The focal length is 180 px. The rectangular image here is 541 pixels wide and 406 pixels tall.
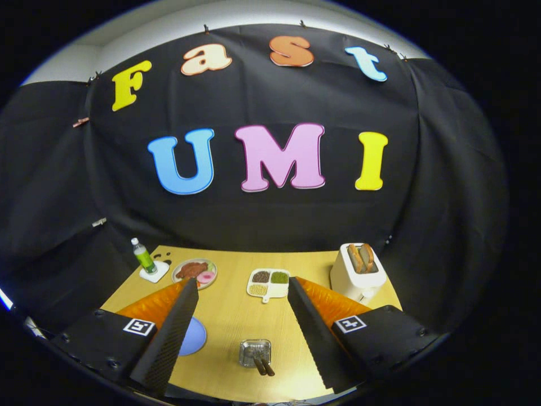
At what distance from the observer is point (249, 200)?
2.540 ft

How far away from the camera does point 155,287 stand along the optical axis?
57.5cm

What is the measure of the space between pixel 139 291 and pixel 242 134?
33.38 inches

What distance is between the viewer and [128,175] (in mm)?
728

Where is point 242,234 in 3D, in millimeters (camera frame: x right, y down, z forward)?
(-129, 172, 849)

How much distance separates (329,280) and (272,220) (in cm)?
38.0

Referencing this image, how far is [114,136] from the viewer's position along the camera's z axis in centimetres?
63.7

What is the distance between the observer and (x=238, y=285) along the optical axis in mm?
632

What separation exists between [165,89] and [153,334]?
2.946 feet

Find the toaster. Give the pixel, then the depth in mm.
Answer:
(355,277), 433 mm

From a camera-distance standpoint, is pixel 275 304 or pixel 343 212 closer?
pixel 275 304

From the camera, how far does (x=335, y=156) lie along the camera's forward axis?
685mm

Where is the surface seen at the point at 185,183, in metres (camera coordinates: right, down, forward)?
(-0.371, -0.102, 0.746)

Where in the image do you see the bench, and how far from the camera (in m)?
(228, 316), 0.481 m

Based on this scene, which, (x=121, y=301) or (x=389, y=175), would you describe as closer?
(x=121, y=301)

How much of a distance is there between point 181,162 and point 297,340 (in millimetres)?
862

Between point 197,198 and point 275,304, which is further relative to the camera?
point 197,198

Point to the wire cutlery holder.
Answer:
[255, 352]

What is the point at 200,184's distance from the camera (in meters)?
0.747

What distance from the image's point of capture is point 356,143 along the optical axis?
0.658 meters
